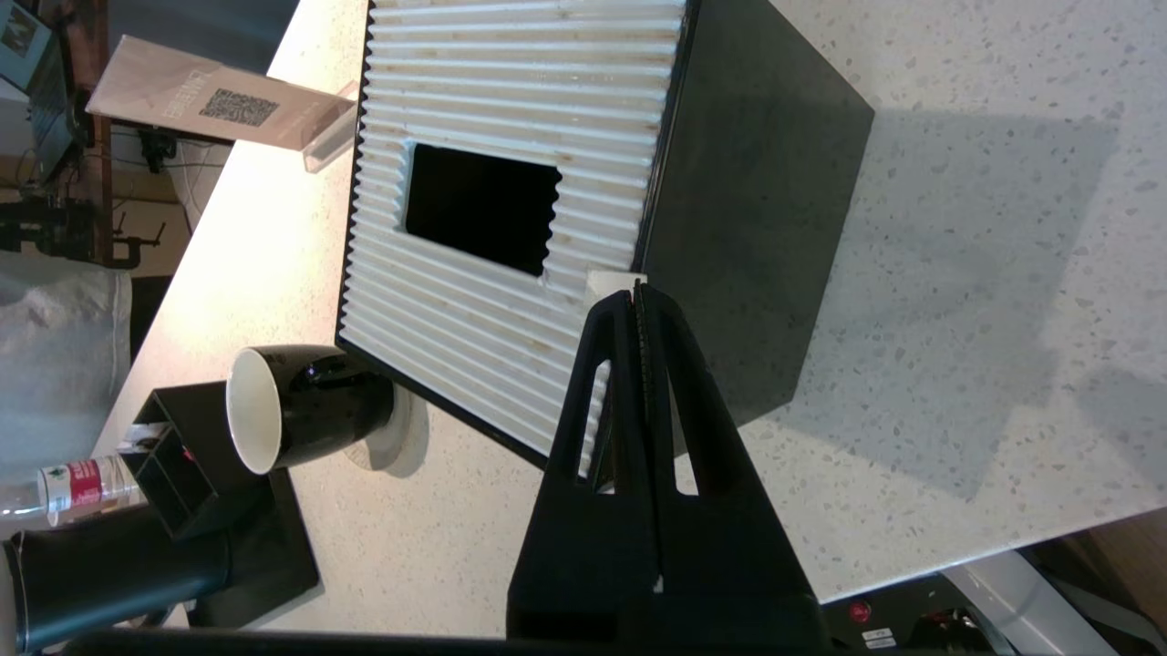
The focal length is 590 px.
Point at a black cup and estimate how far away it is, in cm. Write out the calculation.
Pixel: (310, 402)
Edges: (292, 345), (324, 454)
Apparent size = √((324 − 292)² + (454 − 345)²) = 114 px
Real size ≈ 8.2 cm
Depth = focal length × real size / apparent size = 590 × 8.2 / 114 = 42.4 cm
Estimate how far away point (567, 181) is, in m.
0.154
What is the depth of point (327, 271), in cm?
52.4
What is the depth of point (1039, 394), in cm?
21.7
